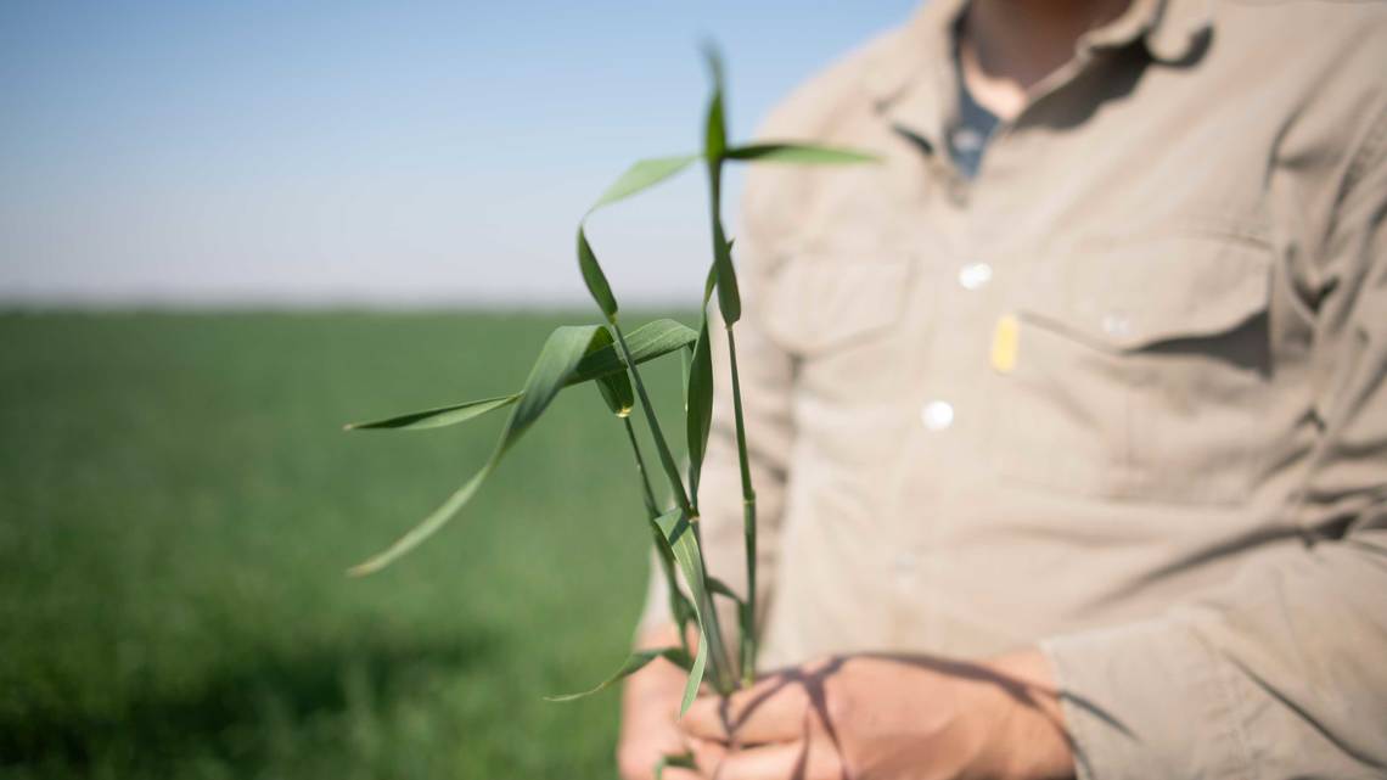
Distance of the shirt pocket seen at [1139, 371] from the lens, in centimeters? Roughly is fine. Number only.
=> 56
